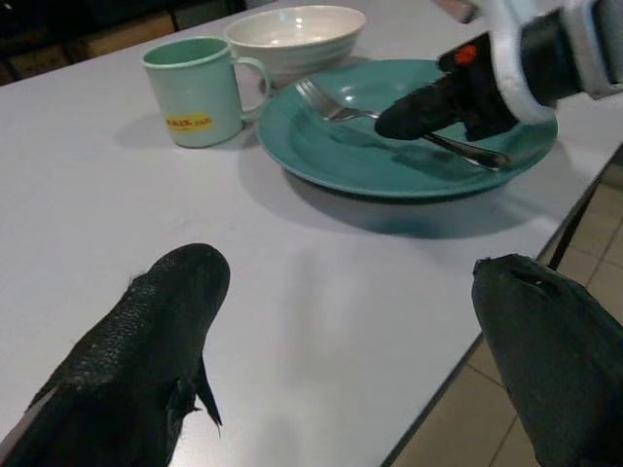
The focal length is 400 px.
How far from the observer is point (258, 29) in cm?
48.3

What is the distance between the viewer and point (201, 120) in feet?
1.14

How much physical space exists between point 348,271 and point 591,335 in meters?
0.18

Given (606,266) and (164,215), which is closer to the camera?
(164,215)

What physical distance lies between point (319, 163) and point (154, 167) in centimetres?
15.1

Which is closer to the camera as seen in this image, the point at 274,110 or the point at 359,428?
the point at 359,428

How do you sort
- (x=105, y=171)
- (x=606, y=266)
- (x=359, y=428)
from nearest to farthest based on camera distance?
(x=359, y=428) → (x=105, y=171) → (x=606, y=266)

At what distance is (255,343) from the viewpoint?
0.696 ft

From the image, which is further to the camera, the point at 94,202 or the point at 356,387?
the point at 94,202

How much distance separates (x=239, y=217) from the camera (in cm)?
28.8

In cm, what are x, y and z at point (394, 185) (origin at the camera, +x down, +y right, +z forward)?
(-3.5, 5.8, 28.9)

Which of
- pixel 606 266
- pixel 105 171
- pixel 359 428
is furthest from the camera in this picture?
pixel 606 266

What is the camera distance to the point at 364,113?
13.98 inches

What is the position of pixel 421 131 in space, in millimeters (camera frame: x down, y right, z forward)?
(-71, 75, 276)

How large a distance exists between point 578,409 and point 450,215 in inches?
8.38

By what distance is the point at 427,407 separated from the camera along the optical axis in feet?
0.60

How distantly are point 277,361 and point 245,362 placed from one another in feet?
0.06

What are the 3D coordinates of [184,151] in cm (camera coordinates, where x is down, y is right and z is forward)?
(-7.6, -12.0, 36.6)

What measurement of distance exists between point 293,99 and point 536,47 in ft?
0.68

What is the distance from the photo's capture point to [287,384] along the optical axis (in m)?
0.19

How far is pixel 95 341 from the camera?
6.1cm

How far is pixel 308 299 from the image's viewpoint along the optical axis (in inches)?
9.03

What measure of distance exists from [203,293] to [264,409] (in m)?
0.12
